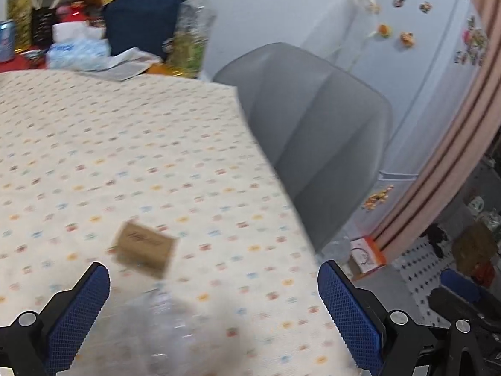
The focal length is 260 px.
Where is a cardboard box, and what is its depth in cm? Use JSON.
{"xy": [144, 249], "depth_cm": 19.5}
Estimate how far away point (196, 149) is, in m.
0.37
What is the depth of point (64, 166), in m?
0.27
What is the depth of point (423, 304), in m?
1.18
